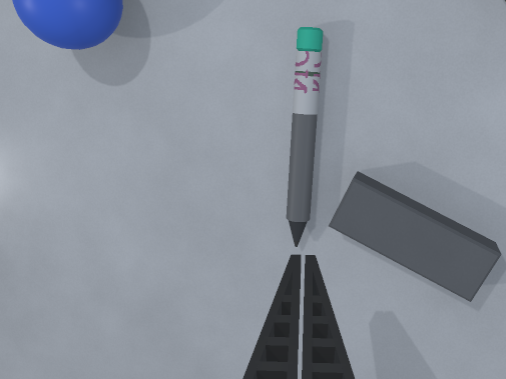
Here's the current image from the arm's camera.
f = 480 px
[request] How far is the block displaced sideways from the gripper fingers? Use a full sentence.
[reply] Seen from the wrist camera, the block is offset from the fingertips by 4.2 cm to the right.
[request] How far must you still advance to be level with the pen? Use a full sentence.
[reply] In the gripper's forward direction, the gap from the tips to the pen measures 6.7 cm.
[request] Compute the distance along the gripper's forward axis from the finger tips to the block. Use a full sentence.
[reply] The block lies ahead of the gripper tips, along the gripper axis, by 3.5 cm.
